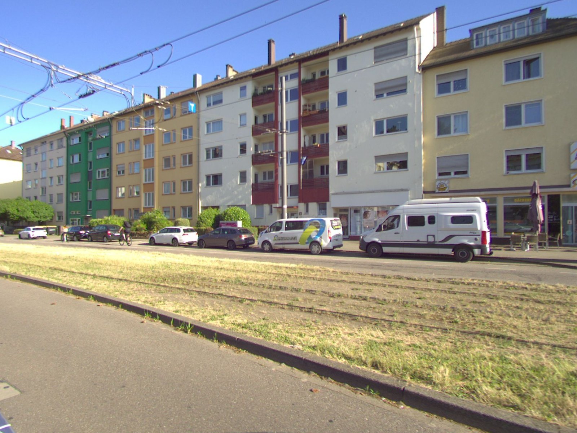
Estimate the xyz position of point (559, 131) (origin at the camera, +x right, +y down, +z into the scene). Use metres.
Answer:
(16.16, -4.95, 22.93)

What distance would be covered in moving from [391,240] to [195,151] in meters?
26.4

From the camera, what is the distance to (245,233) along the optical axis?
2355cm

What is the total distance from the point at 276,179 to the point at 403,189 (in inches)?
442

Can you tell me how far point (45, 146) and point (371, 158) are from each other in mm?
54611

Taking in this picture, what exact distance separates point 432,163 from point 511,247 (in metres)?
8.49

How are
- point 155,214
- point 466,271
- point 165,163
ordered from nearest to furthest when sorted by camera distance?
point 466,271, point 155,214, point 165,163

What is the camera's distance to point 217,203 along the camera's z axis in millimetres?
36460

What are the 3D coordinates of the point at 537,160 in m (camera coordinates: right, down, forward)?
(17.89, -3.91, 27.49)

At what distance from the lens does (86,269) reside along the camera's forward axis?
9041mm

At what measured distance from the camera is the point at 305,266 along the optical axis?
10.3 metres

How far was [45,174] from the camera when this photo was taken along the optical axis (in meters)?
58.2

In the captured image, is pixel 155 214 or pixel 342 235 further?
pixel 155 214

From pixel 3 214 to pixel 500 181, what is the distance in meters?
64.8

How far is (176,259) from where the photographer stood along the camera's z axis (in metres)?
11.4

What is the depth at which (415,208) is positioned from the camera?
1752 centimetres

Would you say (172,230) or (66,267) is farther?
(172,230)

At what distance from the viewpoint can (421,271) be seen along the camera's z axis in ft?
35.1

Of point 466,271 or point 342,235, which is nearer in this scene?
point 466,271

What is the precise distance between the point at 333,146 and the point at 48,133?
56.2 m

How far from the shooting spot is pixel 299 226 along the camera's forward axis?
20620 mm

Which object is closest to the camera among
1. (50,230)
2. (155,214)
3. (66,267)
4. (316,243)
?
(66,267)

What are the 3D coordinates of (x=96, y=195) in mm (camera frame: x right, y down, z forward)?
(-26904, -2896, 48464)
